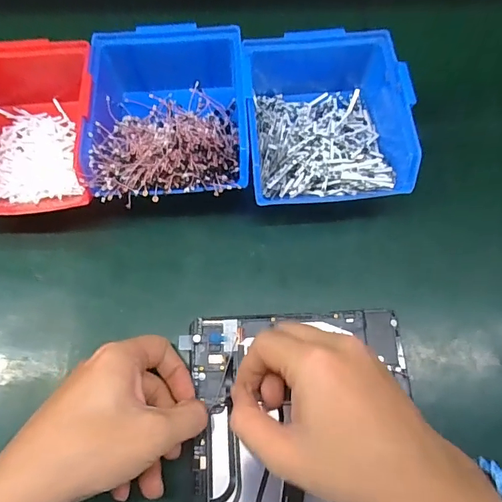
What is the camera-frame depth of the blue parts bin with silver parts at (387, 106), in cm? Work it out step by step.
Opposite edges: (245, 102), (416, 102)
True size across the line of sight ≈ 14.0 cm
Size in pixels = 416 - 245 = 171 px
Focal length ≈ 420 px
Depth = focal length * true size / size in pixels = 420 * 14.0 / 171 = 34.4 cm
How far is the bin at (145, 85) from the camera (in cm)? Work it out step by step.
Opposite edges: (80, 141), (249, 140)
True size across the line of sight ≈ 13.9 cm
Size in pixels = sqrt((249 - 80)^2 + (141 - 140)^2) = 169 px
Depth = focal length * true size / size in pixels = 420 * 13.9 / 169 = 34.5 cm
